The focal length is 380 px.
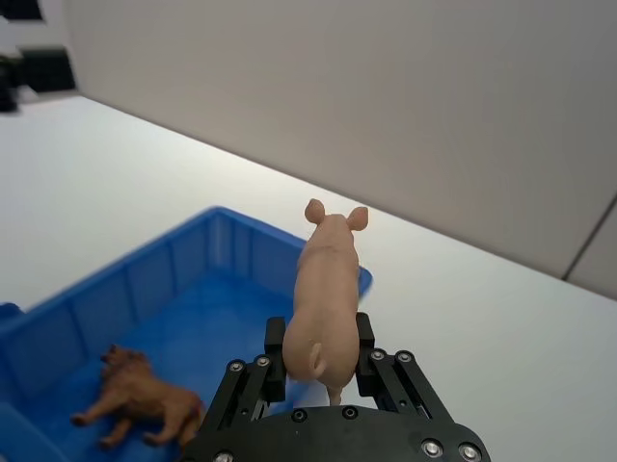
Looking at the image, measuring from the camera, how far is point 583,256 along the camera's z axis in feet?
1.511

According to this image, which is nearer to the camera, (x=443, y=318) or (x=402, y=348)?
(x=402, y=348)

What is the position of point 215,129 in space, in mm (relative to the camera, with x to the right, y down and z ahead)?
(-165, -185, 686)

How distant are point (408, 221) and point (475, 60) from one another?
8.89 inches

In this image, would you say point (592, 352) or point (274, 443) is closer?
point (274, 443)

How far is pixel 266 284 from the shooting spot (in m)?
0.391

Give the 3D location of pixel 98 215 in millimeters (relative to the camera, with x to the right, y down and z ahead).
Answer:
(-260, -21, 472)

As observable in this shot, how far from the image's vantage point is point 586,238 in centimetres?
45.1

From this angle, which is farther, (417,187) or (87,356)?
(417,187)

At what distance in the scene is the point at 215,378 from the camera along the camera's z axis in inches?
11.84

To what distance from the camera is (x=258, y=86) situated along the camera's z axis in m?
0.599

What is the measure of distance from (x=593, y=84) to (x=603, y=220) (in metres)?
0.155

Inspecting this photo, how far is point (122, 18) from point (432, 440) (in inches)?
32.30

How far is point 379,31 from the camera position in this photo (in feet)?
1.552

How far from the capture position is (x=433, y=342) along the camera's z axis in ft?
1.208

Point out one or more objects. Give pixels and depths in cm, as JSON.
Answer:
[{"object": "lion toy", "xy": [146, 395], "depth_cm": 25.2}]

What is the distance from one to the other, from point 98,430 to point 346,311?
0.212m

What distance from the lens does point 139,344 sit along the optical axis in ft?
1.035
